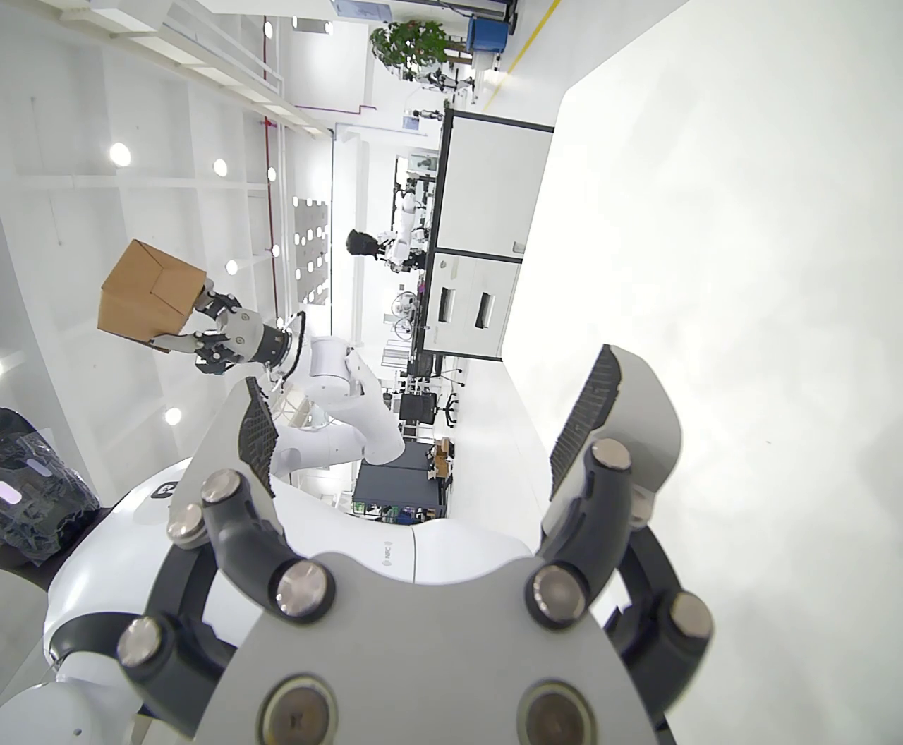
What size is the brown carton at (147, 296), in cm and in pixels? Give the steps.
True size ≈ 10.6 cm
Endpoints: (128, 337), (168, 254)
Size in the image = √((168 − 128)² + (337 − 254)²) = 92 px
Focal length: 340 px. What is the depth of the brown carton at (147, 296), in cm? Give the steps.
Depth = focal length × true size / size in the image = 340 × 10.6 / 92 = 39.2 cm
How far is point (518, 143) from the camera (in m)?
0.931
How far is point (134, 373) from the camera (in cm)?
400.3
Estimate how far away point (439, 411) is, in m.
5.945
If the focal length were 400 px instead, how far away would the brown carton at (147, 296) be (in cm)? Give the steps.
Depth = focal length × true size / size in the image = 400 × 10.6 / 92 = 46.1 cm
